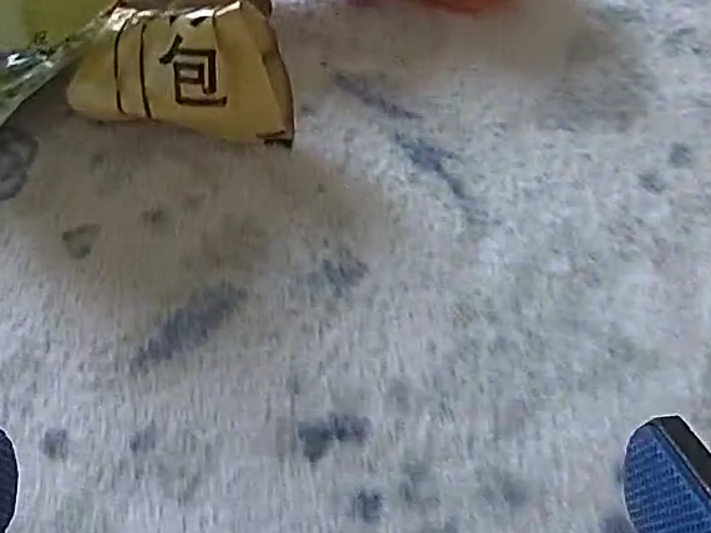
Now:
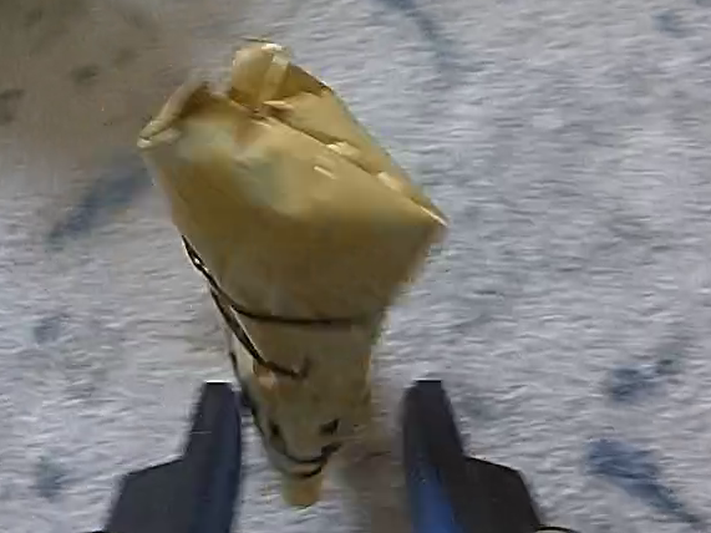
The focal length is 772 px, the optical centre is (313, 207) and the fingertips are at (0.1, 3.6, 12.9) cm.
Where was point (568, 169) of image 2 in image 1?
[575, 304]
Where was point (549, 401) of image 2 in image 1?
[570, 485]
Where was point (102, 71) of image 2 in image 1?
[171, 214]
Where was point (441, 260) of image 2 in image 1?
[479, 381]
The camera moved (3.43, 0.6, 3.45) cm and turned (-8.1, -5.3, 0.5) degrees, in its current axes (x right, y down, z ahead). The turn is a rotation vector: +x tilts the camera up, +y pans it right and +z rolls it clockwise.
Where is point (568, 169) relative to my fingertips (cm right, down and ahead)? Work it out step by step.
Match in image 1: (575, 304)
Lens distortion: small
With the camera's turn undone = (575, 304) rotated by (8.1, 5.3, -0.5) degrees = (656, 193)
Disparity in x = 656 − 568 = 88 px
Pixels from centre = 656 − 313 = 343 px
Depth = (focal length × move right − pixels from centre × move ahead) / disparity = (772 × 3.43 − 343 × 3.45) / 88 = (2647.96 − 1183.35) / 88 = 1464.61 / 88 = 16.6 cm
Right of the camera ≈ 5.8 cm
Down from the camera ≈ -0.9 cm
Offset = (right, down, depth) − fingertips = (5.8, -0.9, 16.6) − (0.1, 3.6, 12.9) = (5.7, -4.5, 3.7) cm
Between the fingers? no
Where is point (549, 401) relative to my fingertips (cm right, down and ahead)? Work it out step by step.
Match in image 1: (570, 485)
Lens distortion: too large to triangulate
Estimated depth ≈ 13.8 cm
Right of the camera ≈ 4.5 cm
Down from the camera ≈ 3.7 cm
Offset = (right, down, depth) − fingertips = (4.5, 3.7, 13.8) − (0.1, 3.6, 12.9) = (4.4, 0.1, 0.9) cm
Between the fingers? maybe
